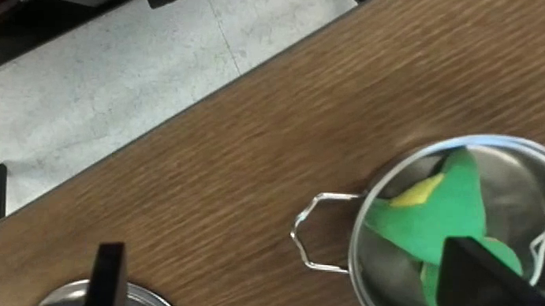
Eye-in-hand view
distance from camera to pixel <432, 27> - 27.4 centimetres.
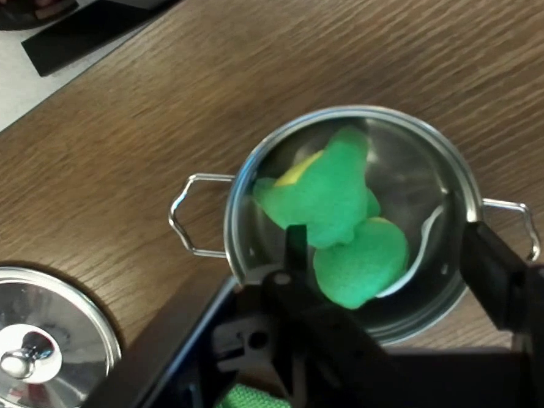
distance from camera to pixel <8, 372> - 25.8 centimetres.
